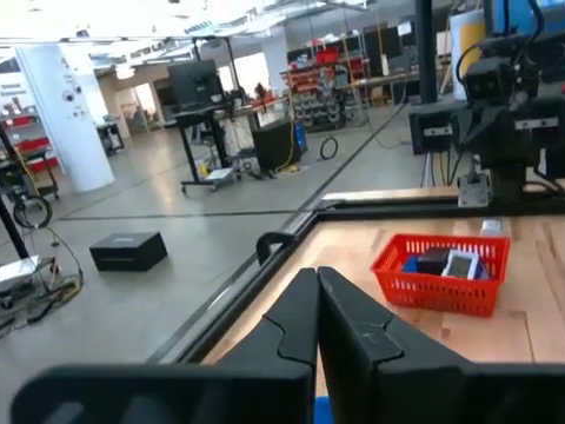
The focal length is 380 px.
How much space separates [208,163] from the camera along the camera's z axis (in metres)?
5.107

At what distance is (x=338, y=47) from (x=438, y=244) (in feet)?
17.506

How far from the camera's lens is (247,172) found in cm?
470.4

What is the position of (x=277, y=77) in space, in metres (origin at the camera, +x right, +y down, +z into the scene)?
(-0.079, -1.969, 5.581)

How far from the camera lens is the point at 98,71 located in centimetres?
559.1

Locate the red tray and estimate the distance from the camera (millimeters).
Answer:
(444, 273), 466 millimeters

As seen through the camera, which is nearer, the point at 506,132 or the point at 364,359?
the point at 364,359

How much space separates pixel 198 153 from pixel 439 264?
5.334 m

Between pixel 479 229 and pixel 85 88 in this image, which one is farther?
pixel 85 88

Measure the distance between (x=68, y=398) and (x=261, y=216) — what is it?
3336mm

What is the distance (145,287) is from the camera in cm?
257.6

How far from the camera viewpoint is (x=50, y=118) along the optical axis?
4990 mm

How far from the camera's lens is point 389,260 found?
532mm

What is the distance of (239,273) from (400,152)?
2609 millimetres

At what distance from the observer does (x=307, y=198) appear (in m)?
3.542

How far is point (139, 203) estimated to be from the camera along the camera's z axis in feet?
15.145

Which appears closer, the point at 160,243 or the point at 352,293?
the point at 352,293

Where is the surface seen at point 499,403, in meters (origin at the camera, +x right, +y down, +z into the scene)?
(0.021, 0.018, 0.036)
